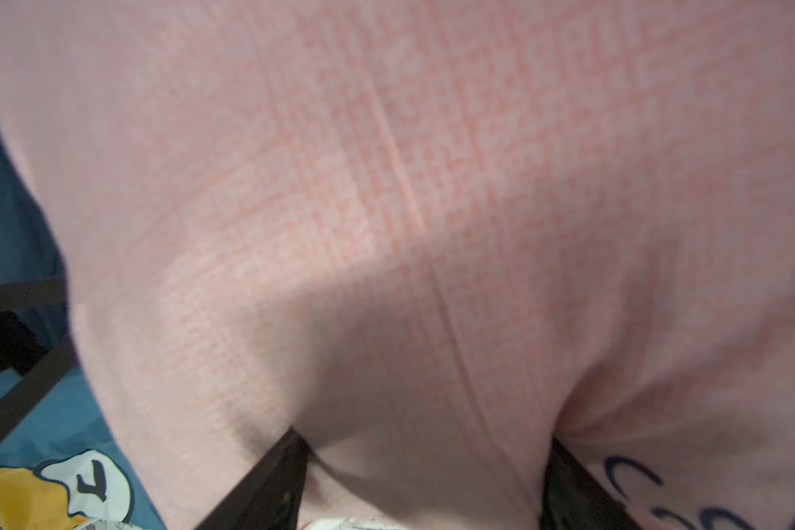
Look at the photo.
The pink fabric located at (391, 229), left or right of the fingertips, and how much (inches)?
Just about 0.2 in to the left.

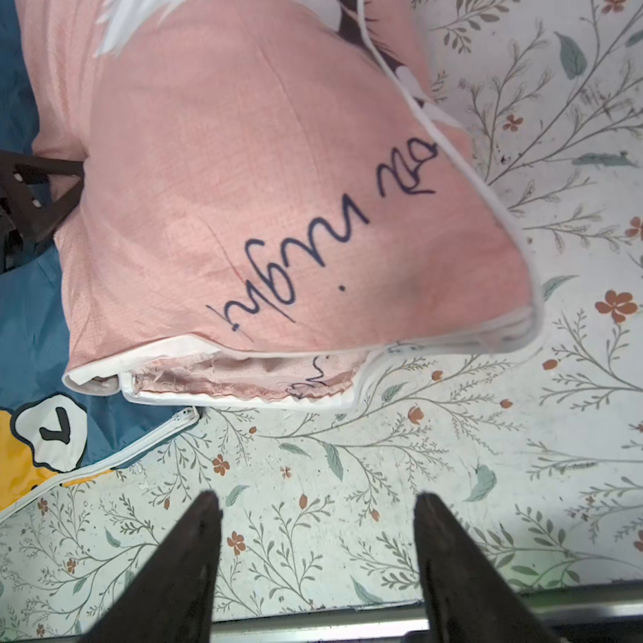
The pink fabric located at (242, 119), left or right of the fingertips, and how much (inches)?
Just about 1.3 in to the left.

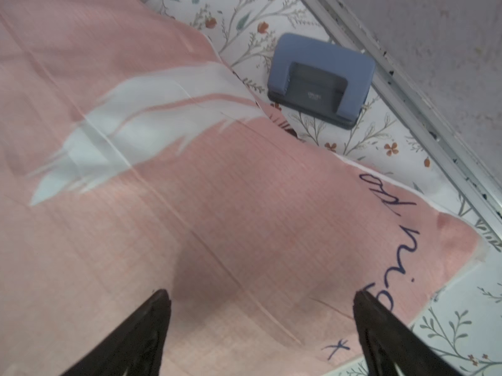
The pink fabric located at (243, 222), left or right of the fingertips, and how much (inches)?
Just about 0.4 in to the left.

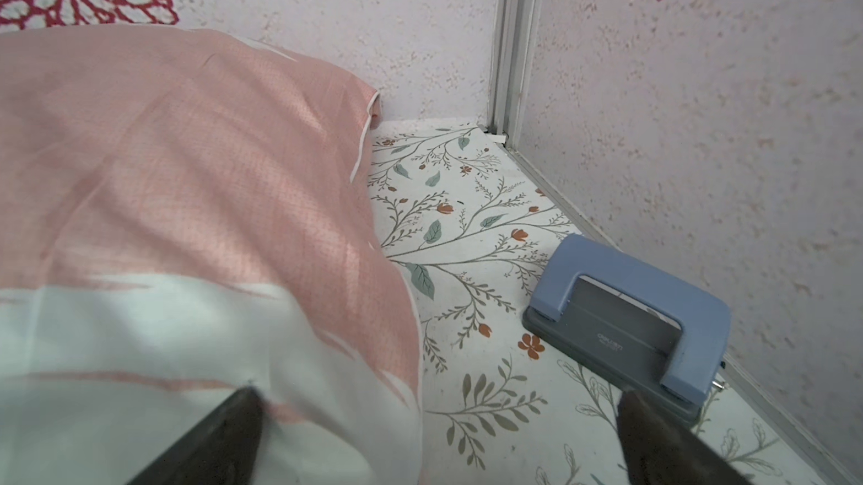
The pink fabric located at (116, 147), left or right of the fingertips, and how much (inches)?
Just about 5.1 in to the left.

